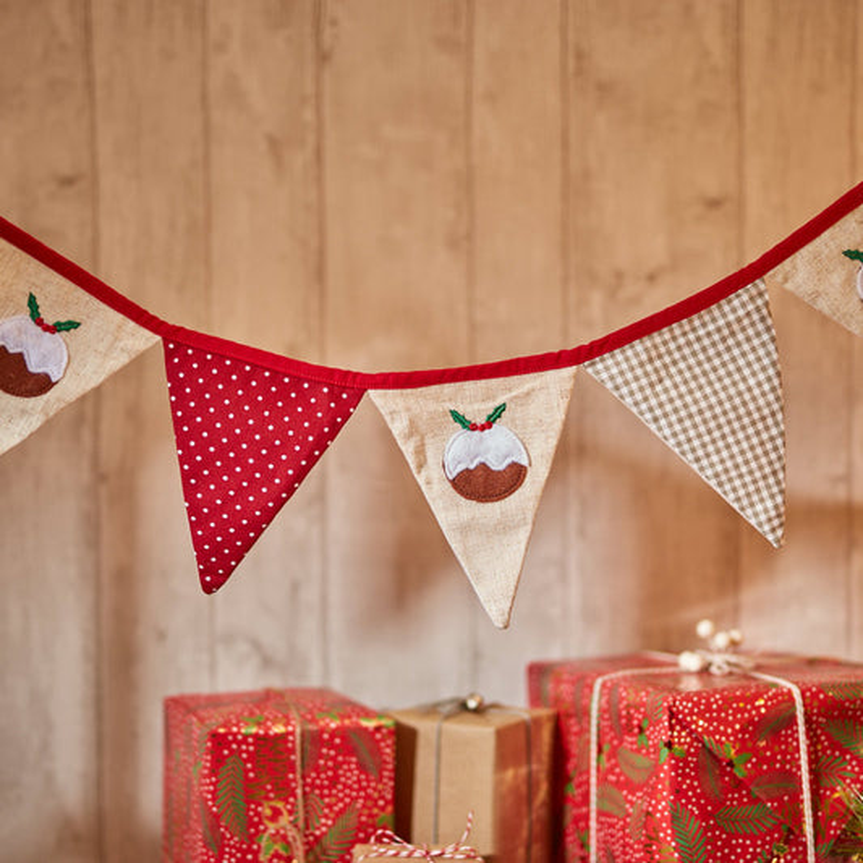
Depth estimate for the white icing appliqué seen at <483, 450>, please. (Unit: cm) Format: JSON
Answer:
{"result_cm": 118.0}
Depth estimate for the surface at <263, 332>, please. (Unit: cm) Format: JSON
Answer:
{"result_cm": 140.8}
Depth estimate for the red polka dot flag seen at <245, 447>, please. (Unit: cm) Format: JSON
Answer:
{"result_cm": 117.1}
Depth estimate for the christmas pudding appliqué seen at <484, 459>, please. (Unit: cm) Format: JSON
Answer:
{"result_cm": 118.0}
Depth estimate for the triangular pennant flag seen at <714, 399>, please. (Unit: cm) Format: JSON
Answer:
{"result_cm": 117.2}
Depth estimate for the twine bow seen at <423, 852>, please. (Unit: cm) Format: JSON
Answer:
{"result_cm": 116.7}
